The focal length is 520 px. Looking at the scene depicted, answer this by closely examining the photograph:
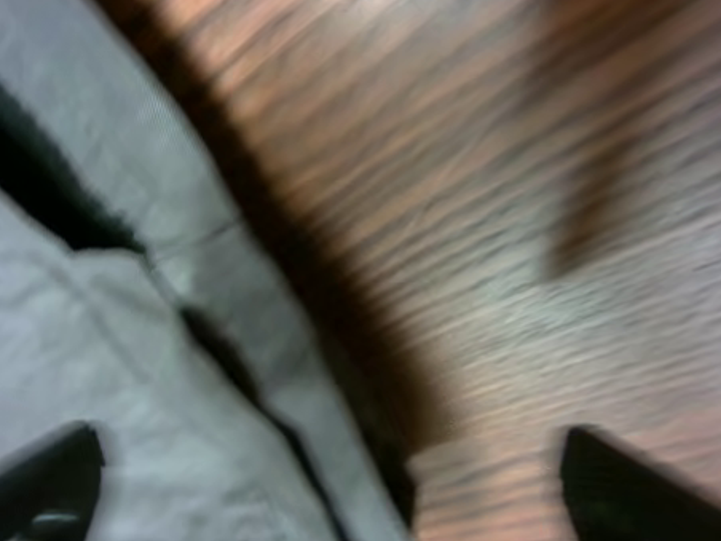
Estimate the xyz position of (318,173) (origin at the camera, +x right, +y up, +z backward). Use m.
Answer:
(-0.009, 0.021, -0.112)

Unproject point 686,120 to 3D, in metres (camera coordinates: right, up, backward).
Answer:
(0.055, 0.025, -0.090)

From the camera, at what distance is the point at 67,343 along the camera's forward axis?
0.15 meters

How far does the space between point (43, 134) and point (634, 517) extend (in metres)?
0.13

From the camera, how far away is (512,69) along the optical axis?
9.1cm

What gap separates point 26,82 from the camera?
0.10 m

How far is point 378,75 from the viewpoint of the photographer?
9.7 cm

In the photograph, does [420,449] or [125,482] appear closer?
[420,449]

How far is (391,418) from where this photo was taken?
0.15m

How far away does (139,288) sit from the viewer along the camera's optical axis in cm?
12.9

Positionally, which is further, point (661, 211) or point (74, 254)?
point (74, 254)

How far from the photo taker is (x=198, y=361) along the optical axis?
138mm

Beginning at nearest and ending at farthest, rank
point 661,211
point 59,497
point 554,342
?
point 59,497 < point 661,211 < point 554,342

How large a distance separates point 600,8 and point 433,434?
0.11 meters

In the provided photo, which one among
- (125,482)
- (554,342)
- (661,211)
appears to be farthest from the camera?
(125,482)

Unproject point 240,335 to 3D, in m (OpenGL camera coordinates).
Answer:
(-0.031, -0.017, -0.130)

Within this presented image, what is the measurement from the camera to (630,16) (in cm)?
8.3

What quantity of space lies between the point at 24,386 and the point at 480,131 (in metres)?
0.16

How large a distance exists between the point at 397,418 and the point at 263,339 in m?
0.05

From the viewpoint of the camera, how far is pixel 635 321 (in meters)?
0.11

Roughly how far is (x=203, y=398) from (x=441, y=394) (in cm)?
6.6

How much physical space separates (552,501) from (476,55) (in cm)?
12.8

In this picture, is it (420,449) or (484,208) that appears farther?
(420,449)
